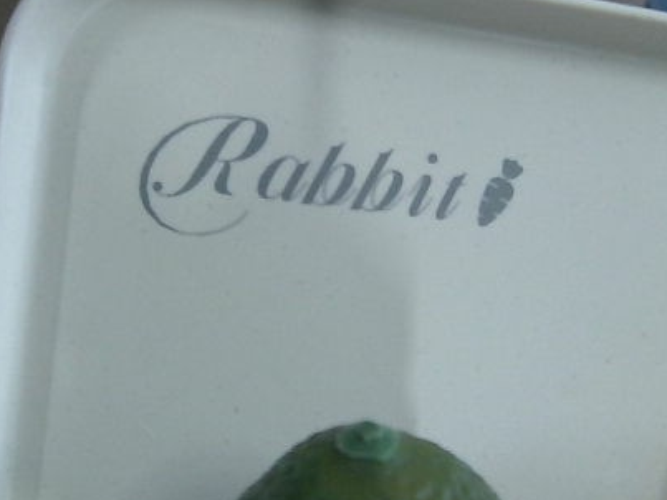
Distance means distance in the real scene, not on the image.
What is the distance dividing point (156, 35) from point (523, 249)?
9.9 cm

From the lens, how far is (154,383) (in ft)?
0.567

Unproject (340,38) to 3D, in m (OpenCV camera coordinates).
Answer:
(0.002, -0.048, 0.172)

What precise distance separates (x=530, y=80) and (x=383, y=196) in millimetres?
45

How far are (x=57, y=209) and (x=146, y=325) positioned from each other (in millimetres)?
32

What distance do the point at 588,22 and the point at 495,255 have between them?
5.8 centimetres

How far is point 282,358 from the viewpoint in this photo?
7.01 inches

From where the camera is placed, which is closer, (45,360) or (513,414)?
(45,360)

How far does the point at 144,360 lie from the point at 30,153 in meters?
0.051

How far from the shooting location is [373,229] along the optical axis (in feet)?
0.588

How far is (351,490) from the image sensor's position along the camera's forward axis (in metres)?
0.133

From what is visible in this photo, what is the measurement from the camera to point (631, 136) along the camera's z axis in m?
0.190

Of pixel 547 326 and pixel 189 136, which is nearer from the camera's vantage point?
pixel 189 136

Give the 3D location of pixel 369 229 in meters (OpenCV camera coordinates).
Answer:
(0.008, -0.005, 0.179)

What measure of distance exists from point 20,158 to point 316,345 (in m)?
0.077

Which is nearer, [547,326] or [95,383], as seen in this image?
[95,383]

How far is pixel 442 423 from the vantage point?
0.615 feet

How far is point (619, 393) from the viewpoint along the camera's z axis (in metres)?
0.197

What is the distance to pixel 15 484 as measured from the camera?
16.7 centimetres

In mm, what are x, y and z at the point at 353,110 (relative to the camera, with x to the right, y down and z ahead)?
(5, -32, 175)

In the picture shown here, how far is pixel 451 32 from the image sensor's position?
0.177 metres
